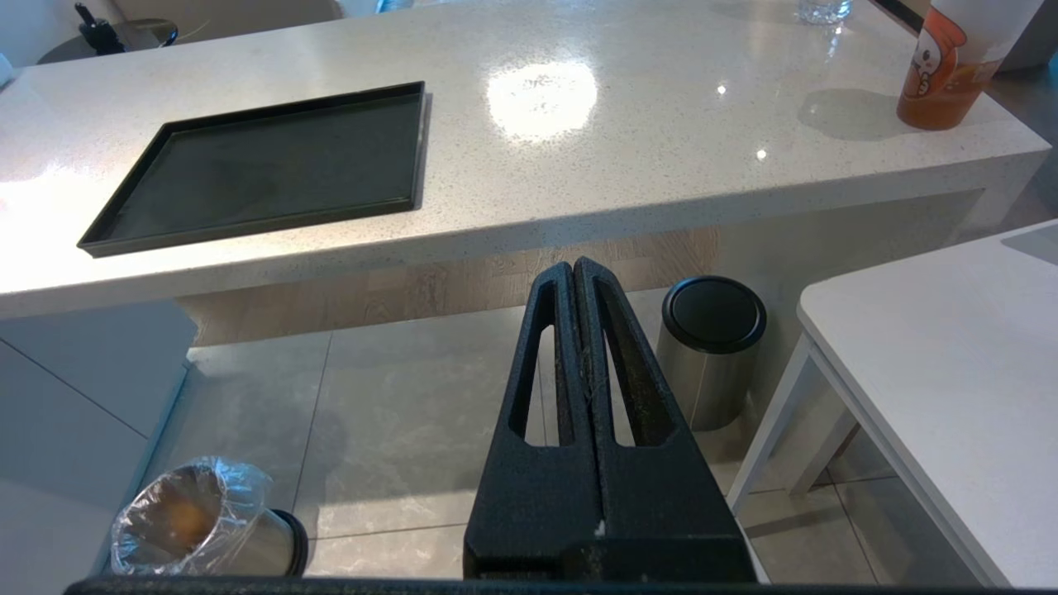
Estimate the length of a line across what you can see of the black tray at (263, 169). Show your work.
Real size ≈ 36.0 cm
Edge pixels: (113, 195), (420, 144)
Apparent size = √((420 - 113)² + (195 - 144)²) = 311 px
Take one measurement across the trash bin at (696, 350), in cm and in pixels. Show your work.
Real size ≈ 19.3 cm
Edge pixels: (658, 339), (753, 366)
Apparent size = √((753 - 658)² + (366 - 339)²) = 99 px
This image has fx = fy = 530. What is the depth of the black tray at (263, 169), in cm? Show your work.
Distance from the camera = focal length × real size / apparent size = 530 × 36.0 / 311 = 61.4 cm
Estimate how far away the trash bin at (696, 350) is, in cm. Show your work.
Distance from the camera = focal length × real size / apparent size = 530 × 19.3 / 99 = 103.3 cm
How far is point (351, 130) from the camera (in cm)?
64.8
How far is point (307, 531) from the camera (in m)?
1.18
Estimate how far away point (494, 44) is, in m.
0.77
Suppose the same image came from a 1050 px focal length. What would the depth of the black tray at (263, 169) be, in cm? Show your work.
Distance from the camera = focal length × real size / apparent size = 1050 × 36.0 / 311 = 121.5 cm
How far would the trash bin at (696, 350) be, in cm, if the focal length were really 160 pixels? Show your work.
Distance from the camera = focal length × real size / apparent size = 160 × 19.3 / 99 = 31.2 cm
